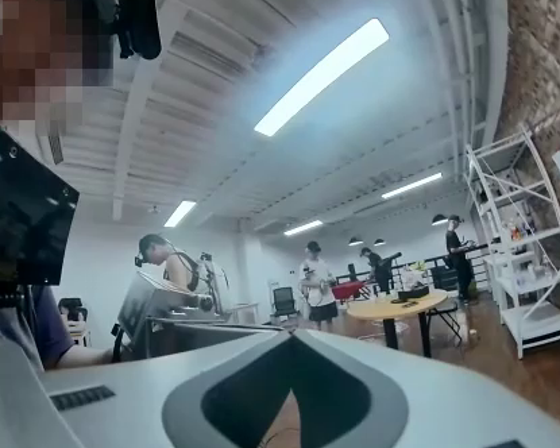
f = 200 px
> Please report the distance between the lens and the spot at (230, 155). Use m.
2.83 metres
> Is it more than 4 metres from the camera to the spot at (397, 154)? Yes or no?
no
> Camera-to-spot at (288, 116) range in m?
1.48 metres
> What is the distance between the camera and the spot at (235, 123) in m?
2.27 metres
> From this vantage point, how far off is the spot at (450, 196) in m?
3.94 metres
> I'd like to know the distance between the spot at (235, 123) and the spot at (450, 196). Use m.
4.94 metres
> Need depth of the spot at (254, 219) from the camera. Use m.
5.00 metres
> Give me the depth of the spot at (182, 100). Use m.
1.82 metres
